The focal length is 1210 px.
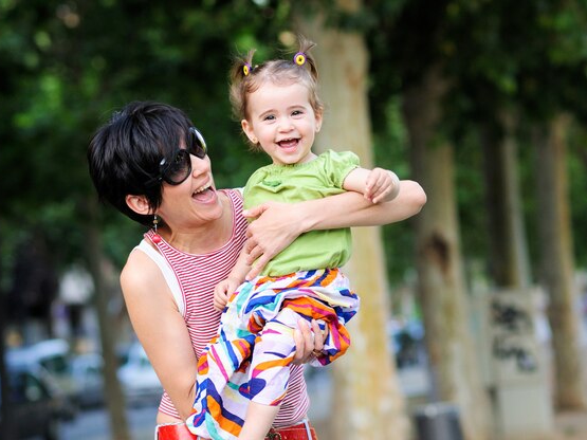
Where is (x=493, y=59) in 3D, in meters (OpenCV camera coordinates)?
(2.28, -1.83, 13.82)

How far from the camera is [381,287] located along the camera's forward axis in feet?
35.9

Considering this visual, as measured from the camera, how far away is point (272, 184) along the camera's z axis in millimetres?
3341

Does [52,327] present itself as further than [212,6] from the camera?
Yes

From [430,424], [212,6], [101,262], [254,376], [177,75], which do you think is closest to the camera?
[254,376]

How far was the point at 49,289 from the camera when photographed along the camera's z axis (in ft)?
133

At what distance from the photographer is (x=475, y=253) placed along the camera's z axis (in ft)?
111

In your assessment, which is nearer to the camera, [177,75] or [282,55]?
[282,55]

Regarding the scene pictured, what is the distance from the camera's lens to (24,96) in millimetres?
15968

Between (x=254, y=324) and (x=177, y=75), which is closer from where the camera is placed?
(x=254, y=324)

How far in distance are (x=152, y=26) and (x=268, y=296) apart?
12.6m

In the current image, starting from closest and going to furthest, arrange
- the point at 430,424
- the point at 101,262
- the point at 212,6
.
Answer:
the point at 430,424
the point at 212,6
the point at 101,262

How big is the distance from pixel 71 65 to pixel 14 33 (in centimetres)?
115

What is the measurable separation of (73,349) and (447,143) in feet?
123

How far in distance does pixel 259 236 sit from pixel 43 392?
1898cm

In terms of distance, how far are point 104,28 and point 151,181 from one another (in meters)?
13.9

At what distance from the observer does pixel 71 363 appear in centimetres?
3229

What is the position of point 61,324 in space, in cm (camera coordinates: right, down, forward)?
(-1054, 474, 5500)

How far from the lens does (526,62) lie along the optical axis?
14698mm

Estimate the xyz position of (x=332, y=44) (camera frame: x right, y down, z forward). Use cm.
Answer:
(35, -156, 1078)

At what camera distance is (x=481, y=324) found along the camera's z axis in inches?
657

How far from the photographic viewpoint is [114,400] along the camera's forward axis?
1857cm

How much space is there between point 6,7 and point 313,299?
13.3 meters
